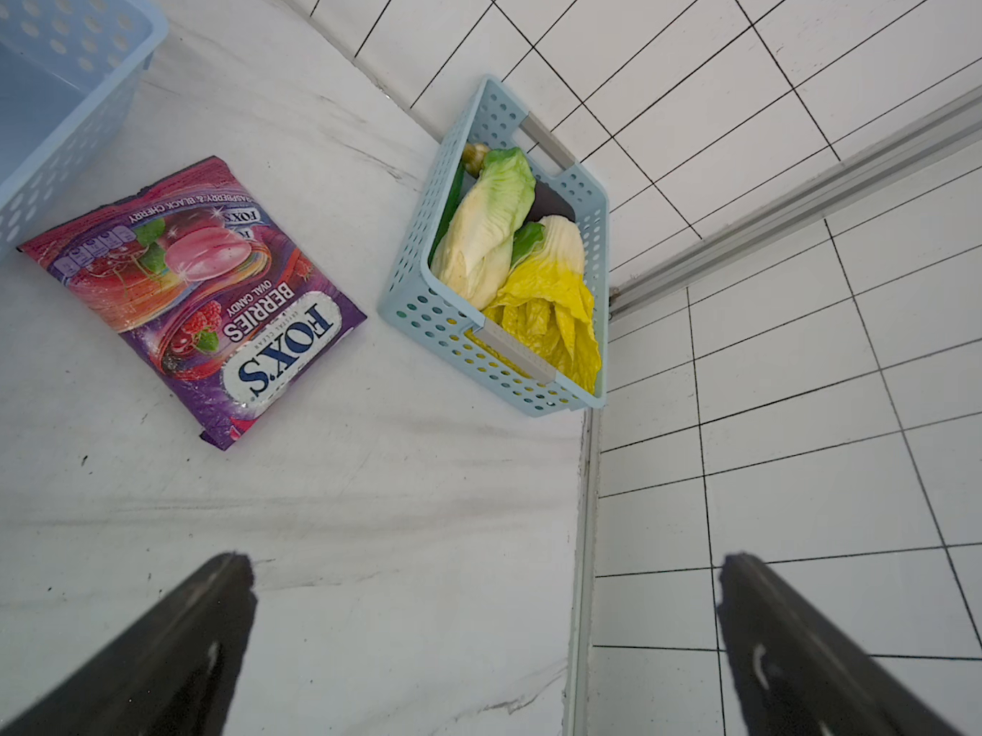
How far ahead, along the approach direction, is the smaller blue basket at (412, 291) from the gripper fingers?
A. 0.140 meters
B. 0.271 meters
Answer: B
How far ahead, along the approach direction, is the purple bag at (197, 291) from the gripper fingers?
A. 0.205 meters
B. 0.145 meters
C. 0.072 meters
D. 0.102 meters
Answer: A
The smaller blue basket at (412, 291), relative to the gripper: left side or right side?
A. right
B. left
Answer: B
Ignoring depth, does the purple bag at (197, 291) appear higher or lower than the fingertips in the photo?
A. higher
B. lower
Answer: A
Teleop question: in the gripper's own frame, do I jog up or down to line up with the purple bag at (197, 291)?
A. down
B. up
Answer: A
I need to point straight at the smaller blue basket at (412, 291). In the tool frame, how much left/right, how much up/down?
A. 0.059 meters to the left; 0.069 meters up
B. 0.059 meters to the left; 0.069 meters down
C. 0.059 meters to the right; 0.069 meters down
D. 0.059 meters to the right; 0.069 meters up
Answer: B
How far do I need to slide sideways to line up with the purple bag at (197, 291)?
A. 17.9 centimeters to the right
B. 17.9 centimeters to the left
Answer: B
